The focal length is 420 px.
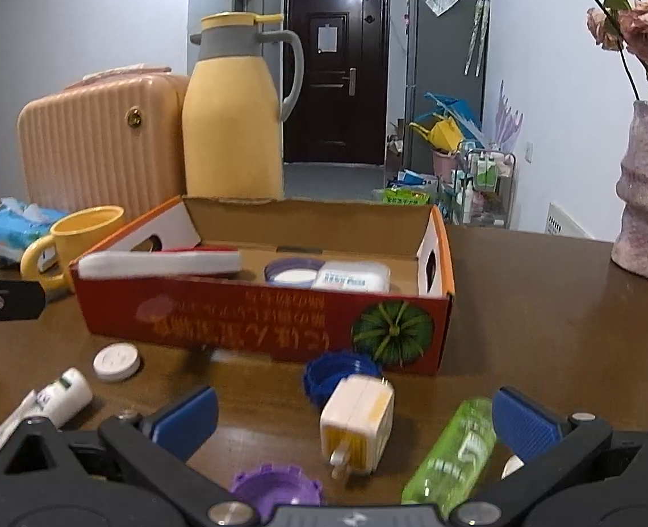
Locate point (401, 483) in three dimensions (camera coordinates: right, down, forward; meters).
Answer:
(0.043, 0.126, 0.216)

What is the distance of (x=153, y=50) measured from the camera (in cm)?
244.5

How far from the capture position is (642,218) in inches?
17.68

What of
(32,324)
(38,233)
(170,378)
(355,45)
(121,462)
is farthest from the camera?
(355,45)

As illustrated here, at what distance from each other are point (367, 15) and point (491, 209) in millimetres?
3118

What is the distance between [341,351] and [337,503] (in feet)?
0.40

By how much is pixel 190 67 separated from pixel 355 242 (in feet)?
8.37

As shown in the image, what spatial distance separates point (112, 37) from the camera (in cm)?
242.7

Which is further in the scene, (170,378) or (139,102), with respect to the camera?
(139,102)

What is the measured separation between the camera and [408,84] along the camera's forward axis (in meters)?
2.79

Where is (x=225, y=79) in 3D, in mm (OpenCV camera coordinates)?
(-128, -235, 495)

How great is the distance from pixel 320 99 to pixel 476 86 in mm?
2113

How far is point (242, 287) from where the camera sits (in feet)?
0.97

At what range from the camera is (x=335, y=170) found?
4519 millimetres

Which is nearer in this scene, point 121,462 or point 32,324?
point 121,462

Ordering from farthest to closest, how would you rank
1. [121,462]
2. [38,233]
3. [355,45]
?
[355,45], [38,233], [121,462]

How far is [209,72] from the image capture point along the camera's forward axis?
496mm

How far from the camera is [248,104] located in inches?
19.96

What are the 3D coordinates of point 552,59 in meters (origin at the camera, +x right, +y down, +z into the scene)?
(0.869, -0.818, 1.340)

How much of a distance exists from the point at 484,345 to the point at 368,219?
214mm

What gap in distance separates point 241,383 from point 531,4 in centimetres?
202.2

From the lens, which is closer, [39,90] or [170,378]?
[170,378]

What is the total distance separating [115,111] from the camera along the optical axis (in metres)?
0.51
